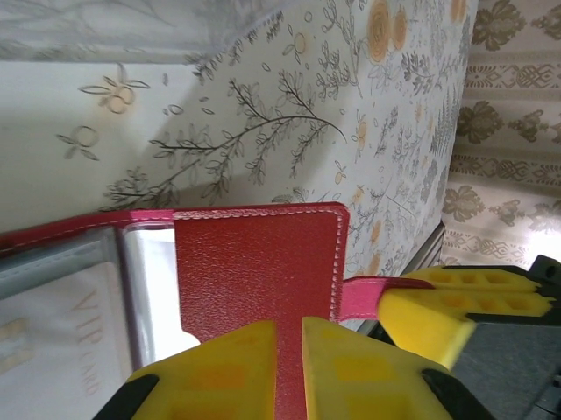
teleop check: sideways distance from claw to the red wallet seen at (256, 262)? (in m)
It comes to 0.011 m left.
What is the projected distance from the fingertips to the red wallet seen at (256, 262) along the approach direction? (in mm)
The red wallet seen at (256, 262): 24 mm.
